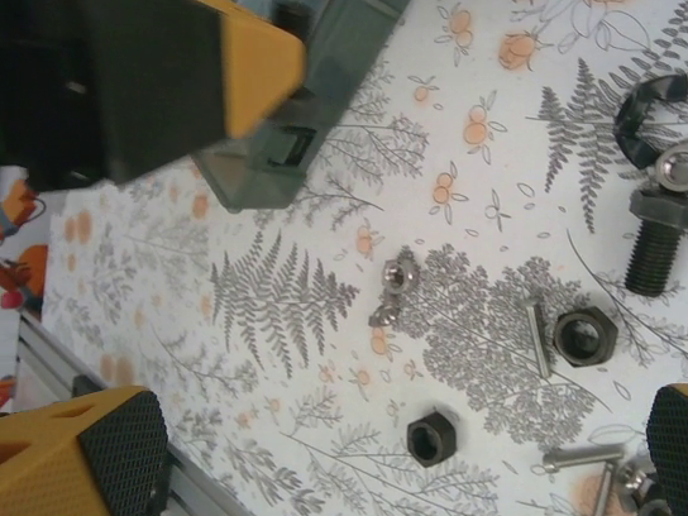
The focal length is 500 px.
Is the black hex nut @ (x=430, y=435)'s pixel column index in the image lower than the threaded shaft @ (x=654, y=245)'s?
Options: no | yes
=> yes
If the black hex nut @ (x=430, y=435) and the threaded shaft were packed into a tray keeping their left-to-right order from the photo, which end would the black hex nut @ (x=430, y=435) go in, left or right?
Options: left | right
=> left
